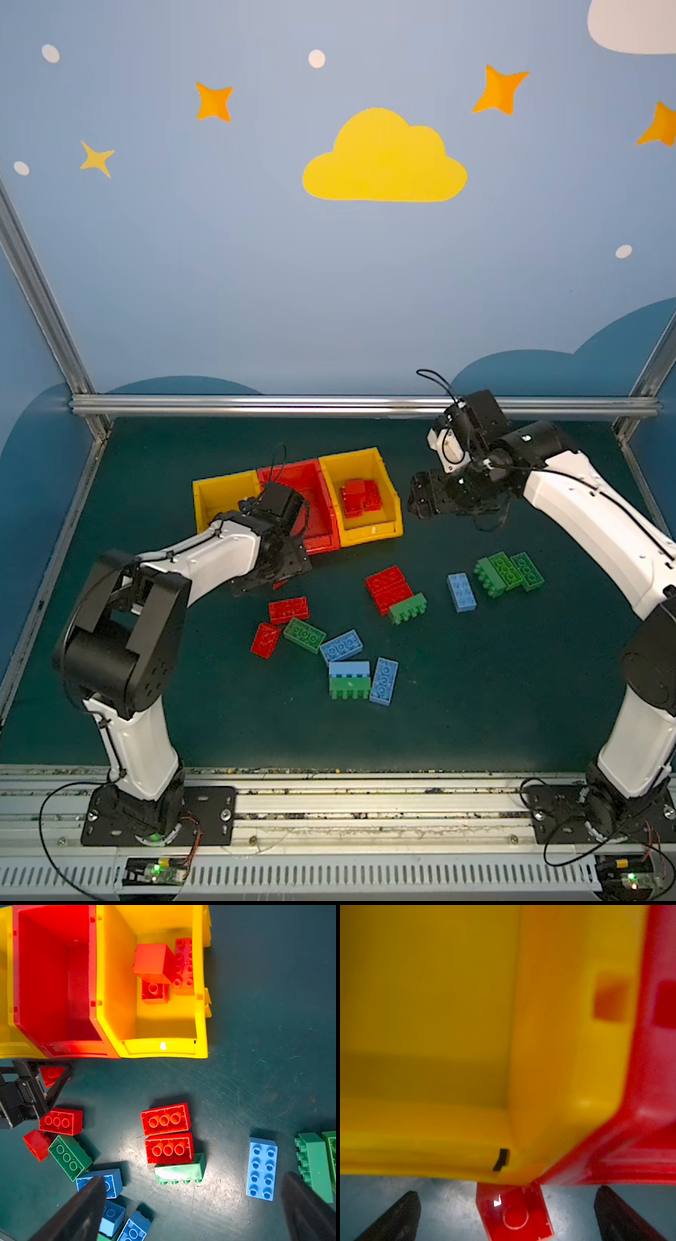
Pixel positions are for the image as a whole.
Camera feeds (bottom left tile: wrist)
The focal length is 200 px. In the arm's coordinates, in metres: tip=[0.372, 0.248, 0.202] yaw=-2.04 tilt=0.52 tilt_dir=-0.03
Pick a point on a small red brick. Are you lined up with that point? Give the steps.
Small red brick: pixel (51, 1074)
Where the gripper would land: (216, 1112)
Offset right in the image ≈ -0.231 m
Offset up in the image ≈ 0.050 m
Image right, in the arm's axes = (cos(yaw), sin(yaw)) = (cos(-2.04), sin(-2.04)) = (-0.452, -0.892)
Image up, in the arm's axes = (-sin(yaw), cos(yaw)) = (0.892, -0.452)
Move = offset right × image right + offset up × image up = -0.231 × (-0.452, -0.892) + 0.050 × (0.892, -0.452) = (0.149, 0.183) m
Target = tip + move = (0.372, 0.248) + (0.149, 0.183) = (0.521, 0.431) m
Distance to move = √(0.149² + 0.183²) = 0.236 m
Lined up (within 0.02 m)? 0.236 ≥ 0.02, so no
